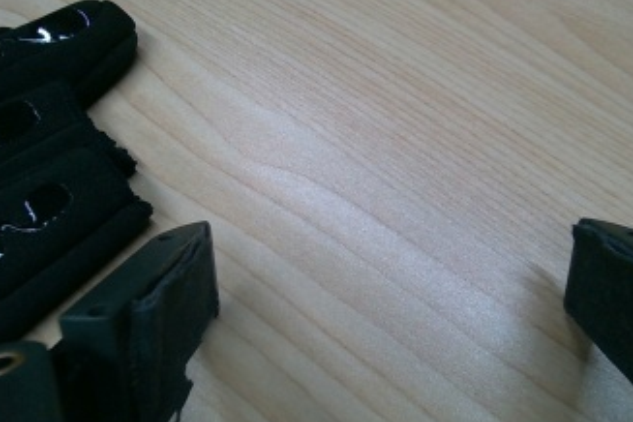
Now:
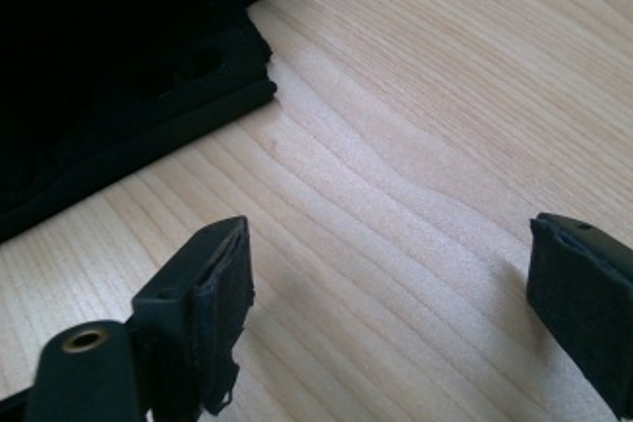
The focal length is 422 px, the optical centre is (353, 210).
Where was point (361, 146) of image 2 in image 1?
[207, 131]
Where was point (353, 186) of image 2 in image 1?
[197, 171]
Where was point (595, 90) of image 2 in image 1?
[440, 61]
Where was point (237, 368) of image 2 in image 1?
on the gripper
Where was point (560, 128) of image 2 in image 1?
[405, 99]
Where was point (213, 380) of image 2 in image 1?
on the gripper
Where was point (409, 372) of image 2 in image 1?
[244, 348]
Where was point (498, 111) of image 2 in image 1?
[346, 87]
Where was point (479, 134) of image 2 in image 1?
[326, 110]
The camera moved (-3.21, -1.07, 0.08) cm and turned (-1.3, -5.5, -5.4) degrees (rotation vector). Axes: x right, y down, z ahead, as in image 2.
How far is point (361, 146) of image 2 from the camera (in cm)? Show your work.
Same point in image 1: (207, 131)
Lens distortion: small
Corrected for the turn = (207, 131) rotated by (1.3, 5.5, 5.4) degrees = (259, 112)
Parallax in x = 259 - 361 = -102 px
Pixels from centre = 259 - 353 = -94 px
Depth = (focal length * move right - pixels from centre * move ahead) / parallax = (422 * (-3.21) - (-94) * 0.08) / (-102) = (-1354.62 - (-7.52)) / (-102) = -1347.1 / (-102) = 13.2 cm
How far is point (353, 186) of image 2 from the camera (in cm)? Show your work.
Same point in image 1: (197, 171)
Lens distortion: small
Corrected for the turn = (197, 171) rotated by (1.3, 5.5, 5.4) degrees = (246, 150)
Parallax in x = 246 - 353 = -107 px
Pixels from centre = 246 - 353 = -107 px
Depth = (focal length * move right - pixels from centre * move ahead) / parallax = (422 * (-3.21) - (-107) * 0.08) / (-107) = (-1354.62 - (-8.56)) / (-107) = -1346.06 / (-107) = 12.6 cm
